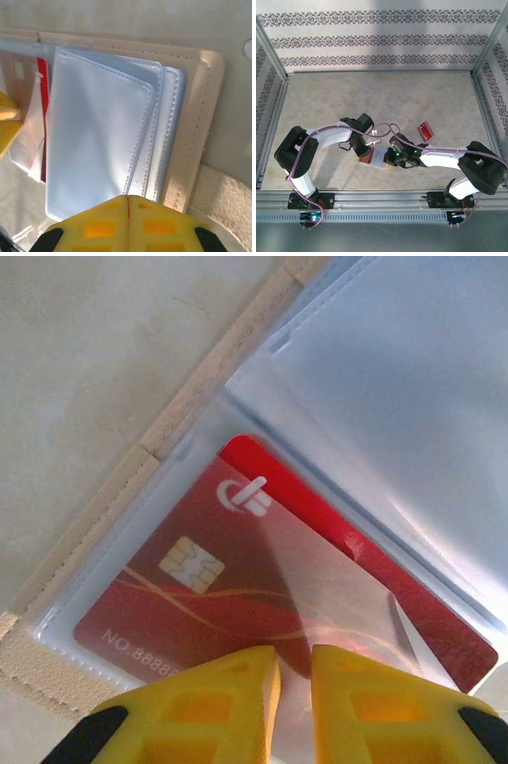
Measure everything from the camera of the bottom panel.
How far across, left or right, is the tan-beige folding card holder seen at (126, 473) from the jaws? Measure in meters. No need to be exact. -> Just about 0.03 meters left.
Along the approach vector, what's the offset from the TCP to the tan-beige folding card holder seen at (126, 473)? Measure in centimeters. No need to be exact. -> Looks like 1 centimeter.
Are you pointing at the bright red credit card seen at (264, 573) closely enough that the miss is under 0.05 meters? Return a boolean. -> True
